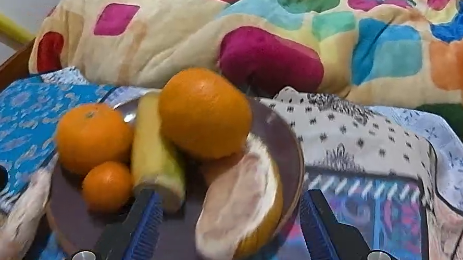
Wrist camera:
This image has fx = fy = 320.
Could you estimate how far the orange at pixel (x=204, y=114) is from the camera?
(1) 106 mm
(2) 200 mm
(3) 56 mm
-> (2) 200 mm
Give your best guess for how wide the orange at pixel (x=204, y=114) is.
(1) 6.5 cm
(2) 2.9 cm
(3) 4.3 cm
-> (1) 6.5 cm
